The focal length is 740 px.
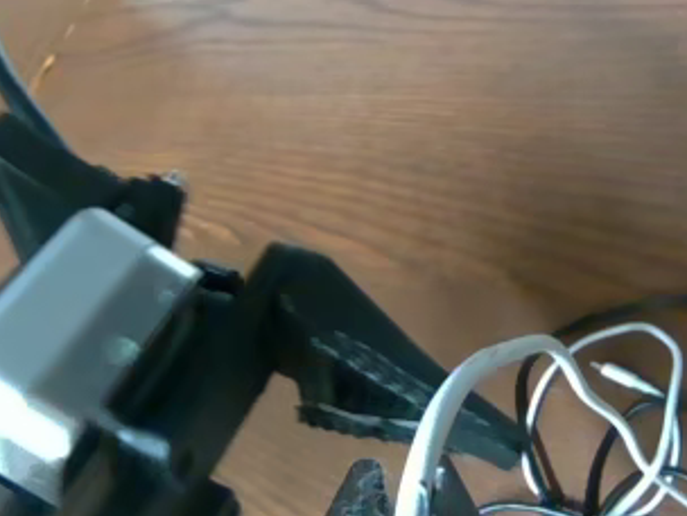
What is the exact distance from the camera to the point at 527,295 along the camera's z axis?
0.42m

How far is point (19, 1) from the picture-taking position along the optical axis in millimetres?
951

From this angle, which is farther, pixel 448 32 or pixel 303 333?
pixel 448 32

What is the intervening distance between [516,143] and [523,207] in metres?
0.05

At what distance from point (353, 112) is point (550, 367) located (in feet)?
0.90

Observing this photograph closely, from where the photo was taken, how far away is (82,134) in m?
0.84

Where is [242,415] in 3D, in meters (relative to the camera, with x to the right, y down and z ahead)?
(-0.027, 0.042, 0.199)

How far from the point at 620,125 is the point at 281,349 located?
30.7 cm

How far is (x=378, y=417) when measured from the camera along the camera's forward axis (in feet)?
0.71

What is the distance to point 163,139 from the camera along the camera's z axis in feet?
2.40

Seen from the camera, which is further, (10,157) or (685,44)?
(685,44)

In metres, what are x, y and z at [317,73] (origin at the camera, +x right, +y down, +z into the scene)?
(-0.021, -0.157, 0.627)

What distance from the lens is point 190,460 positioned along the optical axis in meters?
0.18

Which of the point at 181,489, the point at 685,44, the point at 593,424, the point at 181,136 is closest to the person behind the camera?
the point at 181,489

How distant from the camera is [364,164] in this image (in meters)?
0.55

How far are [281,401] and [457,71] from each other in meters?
0.27

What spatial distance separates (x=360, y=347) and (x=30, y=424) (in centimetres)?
9.2

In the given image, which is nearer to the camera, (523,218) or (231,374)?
(231,374)

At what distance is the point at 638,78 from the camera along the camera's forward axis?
17.16 inches

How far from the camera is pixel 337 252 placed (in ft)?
1.72

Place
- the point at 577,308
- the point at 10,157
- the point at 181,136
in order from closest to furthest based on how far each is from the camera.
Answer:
the point at 10,157 < the point at 577,308 < the point at 181,136

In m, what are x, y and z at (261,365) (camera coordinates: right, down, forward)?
(-0.022, 0.029, 0.201)

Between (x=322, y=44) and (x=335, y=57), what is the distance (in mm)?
28
